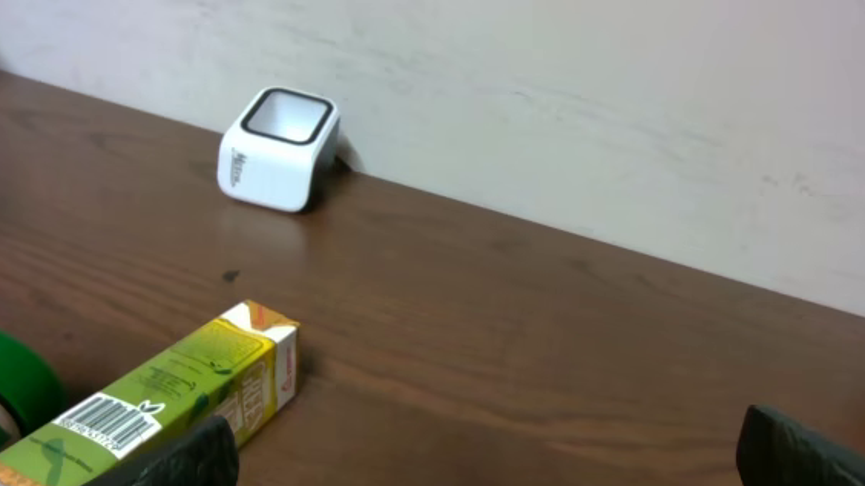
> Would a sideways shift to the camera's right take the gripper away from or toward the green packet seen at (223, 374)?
away from
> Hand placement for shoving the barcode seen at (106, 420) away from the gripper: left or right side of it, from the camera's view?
right
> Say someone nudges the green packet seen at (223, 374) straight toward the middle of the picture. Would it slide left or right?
right
